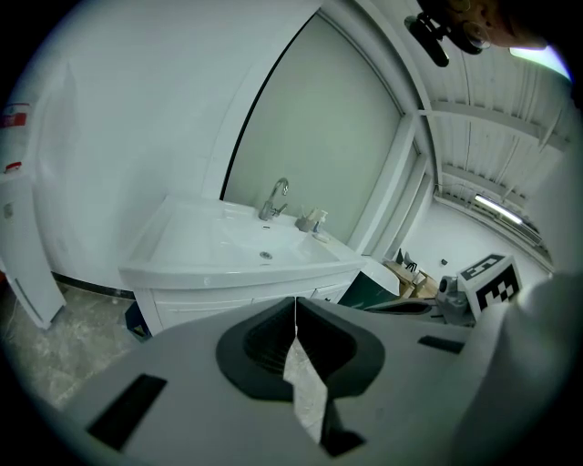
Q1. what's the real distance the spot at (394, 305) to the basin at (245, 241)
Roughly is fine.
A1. 67cm

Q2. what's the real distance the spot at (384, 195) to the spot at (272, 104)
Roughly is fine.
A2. 151cm

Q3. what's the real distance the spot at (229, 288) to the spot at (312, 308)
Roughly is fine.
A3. 34cm

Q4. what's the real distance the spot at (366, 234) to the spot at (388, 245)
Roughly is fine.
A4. 100cm

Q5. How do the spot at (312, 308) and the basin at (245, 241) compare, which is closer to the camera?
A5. the spot at (312, 308)

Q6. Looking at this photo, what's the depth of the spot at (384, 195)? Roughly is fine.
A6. 147cm

